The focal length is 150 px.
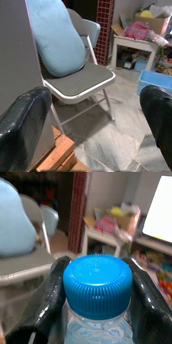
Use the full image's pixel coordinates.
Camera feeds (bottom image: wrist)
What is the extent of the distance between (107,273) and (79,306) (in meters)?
0.02

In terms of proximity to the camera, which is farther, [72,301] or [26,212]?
[26,212]

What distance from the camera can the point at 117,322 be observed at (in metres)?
0.07

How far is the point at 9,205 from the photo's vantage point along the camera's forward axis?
2.796 feet

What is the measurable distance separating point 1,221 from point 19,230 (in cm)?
10.8

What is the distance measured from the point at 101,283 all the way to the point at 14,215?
96.3 centimetres

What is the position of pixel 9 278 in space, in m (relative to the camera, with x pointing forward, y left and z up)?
(0.747, 0.400, -0.106)

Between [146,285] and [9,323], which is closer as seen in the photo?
[146,285]

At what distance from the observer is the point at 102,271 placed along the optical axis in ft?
0.22

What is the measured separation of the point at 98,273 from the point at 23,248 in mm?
942

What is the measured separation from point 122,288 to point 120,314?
14mm

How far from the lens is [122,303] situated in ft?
0.21

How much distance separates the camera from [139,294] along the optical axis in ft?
0.21

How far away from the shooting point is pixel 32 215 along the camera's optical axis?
38.78 inches

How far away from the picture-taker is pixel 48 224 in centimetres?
109.7

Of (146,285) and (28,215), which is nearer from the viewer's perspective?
(146,285)

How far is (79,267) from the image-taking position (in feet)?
0.23

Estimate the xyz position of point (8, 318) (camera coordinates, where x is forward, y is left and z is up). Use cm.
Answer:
(95.8, 52.2, -40.7)

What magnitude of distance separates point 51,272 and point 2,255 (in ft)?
3.03

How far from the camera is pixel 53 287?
0.204 ft

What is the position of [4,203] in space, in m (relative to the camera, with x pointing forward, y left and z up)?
(0.835, 0.485, 0.324)
